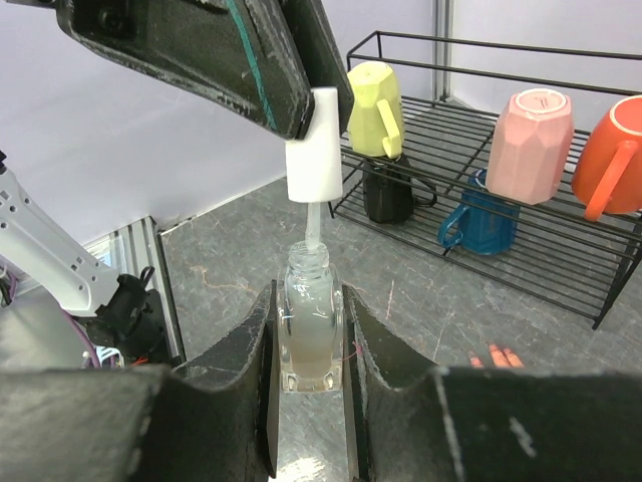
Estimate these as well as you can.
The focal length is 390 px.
Can you tell me whether the point at (144,310) or the point at (337,235) is closer to the camera?
The point at (144,310).
Find the depth of the point at (634,111). (Unit: cm)
37.5cm.
what depth is the point at (592,446) at
(Unit: cm)
3.2cm.
